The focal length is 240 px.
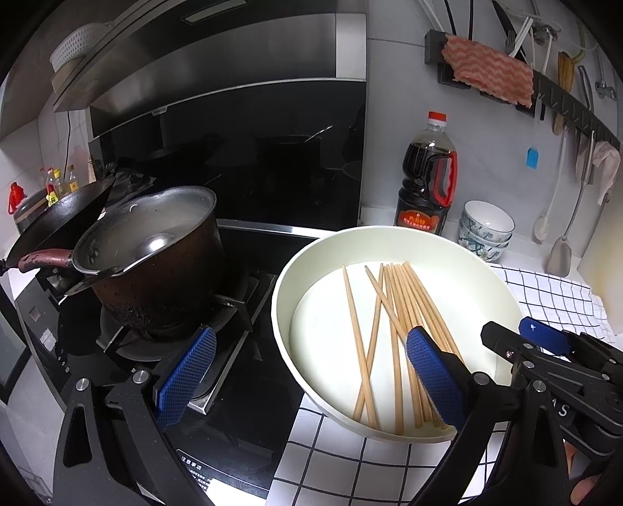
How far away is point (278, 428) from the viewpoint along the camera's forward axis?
7.21 inches

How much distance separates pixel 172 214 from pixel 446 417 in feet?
1.215

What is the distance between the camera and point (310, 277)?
12.09 inches

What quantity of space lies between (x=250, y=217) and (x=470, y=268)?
426 mm

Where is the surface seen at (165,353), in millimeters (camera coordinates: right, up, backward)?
(-156, -99, -206)

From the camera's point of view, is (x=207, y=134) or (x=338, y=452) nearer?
(x=338, y=452)

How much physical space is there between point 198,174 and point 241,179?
0.385ft

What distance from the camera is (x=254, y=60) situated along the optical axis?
0.299m

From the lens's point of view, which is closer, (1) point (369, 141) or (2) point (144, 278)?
(2) point (144, 278)

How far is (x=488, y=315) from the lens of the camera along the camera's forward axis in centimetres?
25.3

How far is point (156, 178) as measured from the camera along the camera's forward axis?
0.503m

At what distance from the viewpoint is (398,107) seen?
14.40 inches

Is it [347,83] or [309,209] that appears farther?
[309,209]

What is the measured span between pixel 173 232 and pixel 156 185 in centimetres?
33.5

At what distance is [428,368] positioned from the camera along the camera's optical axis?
0.271ft

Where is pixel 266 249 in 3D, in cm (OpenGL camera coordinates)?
(-8.4, 2.1, -43.9)

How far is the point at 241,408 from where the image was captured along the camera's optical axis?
202mm

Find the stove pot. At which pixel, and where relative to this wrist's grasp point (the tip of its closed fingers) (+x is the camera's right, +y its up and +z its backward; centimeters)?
[155,272], offset (-13.3, 2.4, -4.3)
